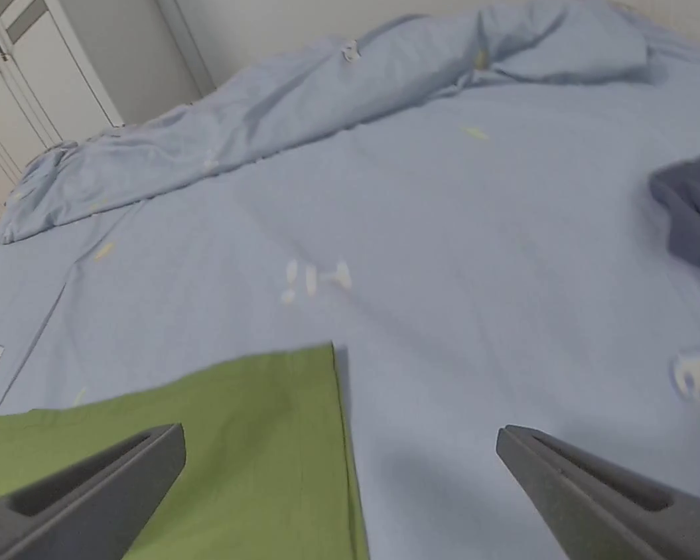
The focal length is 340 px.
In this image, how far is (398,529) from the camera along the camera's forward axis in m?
0.116

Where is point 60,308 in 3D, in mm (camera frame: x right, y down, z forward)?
(-306, 33, 295)

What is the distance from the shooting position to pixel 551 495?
6.6cm

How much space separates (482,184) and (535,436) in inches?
8.17

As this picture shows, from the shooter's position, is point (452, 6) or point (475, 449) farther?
point (452, 6)

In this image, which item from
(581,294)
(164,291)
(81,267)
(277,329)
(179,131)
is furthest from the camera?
(179,131)

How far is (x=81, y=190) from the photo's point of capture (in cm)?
50.2

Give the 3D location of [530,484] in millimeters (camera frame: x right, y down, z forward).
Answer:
(47, 53, 76)

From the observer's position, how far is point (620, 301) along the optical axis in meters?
0.152

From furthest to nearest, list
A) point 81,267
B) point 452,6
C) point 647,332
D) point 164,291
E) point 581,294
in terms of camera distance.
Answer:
point 452,6 > point 81,267 > point 164,291 > point 581,294 > point 647,332

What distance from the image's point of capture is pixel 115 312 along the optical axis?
10.27 inches

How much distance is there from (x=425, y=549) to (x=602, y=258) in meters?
0.173

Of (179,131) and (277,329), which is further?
(179,131)

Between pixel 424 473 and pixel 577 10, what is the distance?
0.563m

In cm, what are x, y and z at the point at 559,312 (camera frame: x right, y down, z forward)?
(10.6, 1.7, 16.0)

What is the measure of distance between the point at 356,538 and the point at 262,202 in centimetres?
28.0

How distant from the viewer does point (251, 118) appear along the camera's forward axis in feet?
1.322

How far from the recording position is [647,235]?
0.172 metres

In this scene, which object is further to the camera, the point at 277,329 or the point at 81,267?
the point at 81,267

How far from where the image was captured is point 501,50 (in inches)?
15.01

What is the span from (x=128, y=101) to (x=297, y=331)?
3.940 ft

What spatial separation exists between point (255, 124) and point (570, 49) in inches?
16.30

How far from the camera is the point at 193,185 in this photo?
16.14 inches
